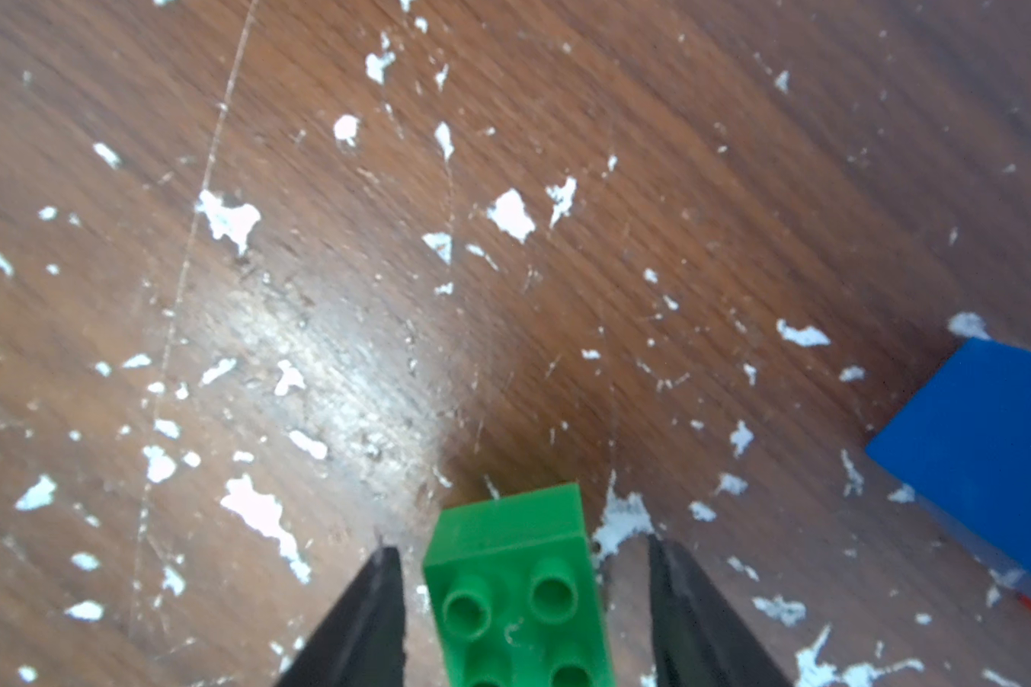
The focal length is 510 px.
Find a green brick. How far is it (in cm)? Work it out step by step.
Position in the image: (510, 567)
Opposite edges: (435, 620), (596, 590)
Size in the image = √((596 − 435)² + (620 − 590)²) = 164 px
True size ≈ 2.8 cm
Distance from the camera = focal length × true size ÷ size in the image = 510 × 2.8 ÷ 164 = 8.7 cm
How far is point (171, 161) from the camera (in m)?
0.108
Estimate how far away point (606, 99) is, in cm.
10.3
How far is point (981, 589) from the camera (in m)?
0.110
